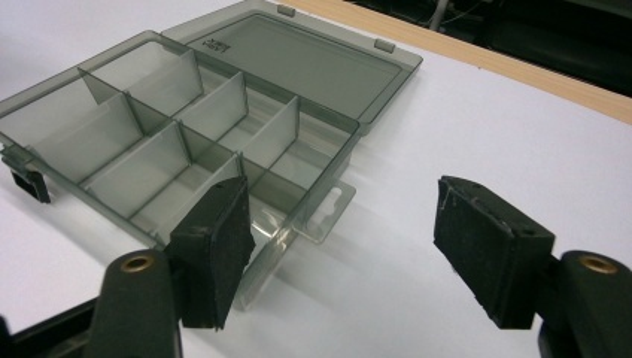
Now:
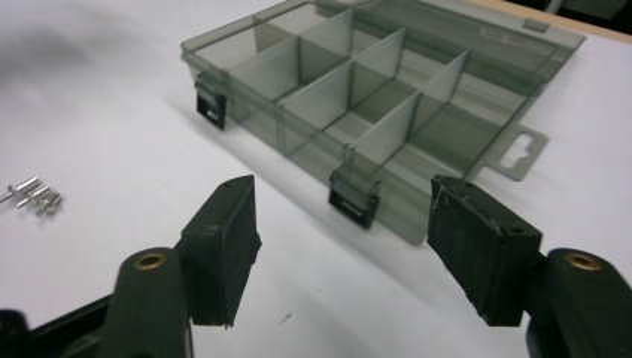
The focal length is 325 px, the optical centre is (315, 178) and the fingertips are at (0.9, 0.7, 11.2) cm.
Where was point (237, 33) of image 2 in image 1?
[59, 88]
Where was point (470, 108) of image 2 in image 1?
[315, 144]
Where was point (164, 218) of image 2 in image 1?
out of view
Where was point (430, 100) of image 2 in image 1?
[249, 162]
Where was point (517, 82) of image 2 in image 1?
[344, 124]
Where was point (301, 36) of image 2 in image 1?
[129, 91]
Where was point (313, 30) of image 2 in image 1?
[144, 82]
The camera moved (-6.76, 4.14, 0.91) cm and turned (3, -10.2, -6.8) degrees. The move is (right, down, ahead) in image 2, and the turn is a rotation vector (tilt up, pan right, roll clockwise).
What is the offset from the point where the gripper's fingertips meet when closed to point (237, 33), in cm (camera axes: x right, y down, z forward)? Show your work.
Match in image 1: (59, 88)
Lens distortion: small
Corrected for the turn = (59, 88) rotated by (-3, 10.2, 6.8) degrees = (154, 92)
Parallax in x = 154 - 237 = -83 px
Pixels from centre = 154 - 315 = -161 px
Depth = (focal length * move right - pixels from centre * move ahead) / parallax = (325 * (-6.76) - (-161) * 0.91) / (-83) = (-2197 - (-146.51)) / (-83) = -2050.49 / (-83) = 24.7 cm
Right of the camera = (x - centre x) * depth / focal length = (237 - 315) * 24.7 / 325 = -5.9 cm
Down from the camera = (y - centre y) * depth / focal length = (33 - 178) * 24.7 / 325 = -11.0 cm
From the fingertips = (right, down, depth) - fingertips = (-5.9, -11.0, 24.7) - (0.9, 0.7, 11.2) = (-6.8, -11.7, 13.5) cm
Between the fingers? no
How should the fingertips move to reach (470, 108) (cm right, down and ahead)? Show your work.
Match in image 1: (315, 144)
Lens distortion: small
Corrected for the turn = (315, 144) rotated by (-3, 10.2, 6.8) degrees = (376, 164)
Parallax in x = 376 - 470 = -94 px
Pixels from centre = 376 - 315 = 61 px
Depth = (focal length * move right - pixels from centre * move ahead) / parallax = (325 * (-6.76) - 61 * 0.91) / (-94) = (-2197 - 55.51) / (-94) = -2252.51 / (-94) = 24.0 cm
Right of the camera = (x - centre x) * depth / focal length = (470 - 315) * 24.0 / 325 = 11.4 cm
Down from the camera = (y - centre y) * depth / focal length = (108 - 178) * 24.0 / 325 = -5.2 cm
From the fingertips = (right, down, depth) - fingertips = (11.4, -5.2, 24.0) - (0.9, 0.7, 11.2) = (10.5, -5.9, 12.8) cm
Between the fingers? no
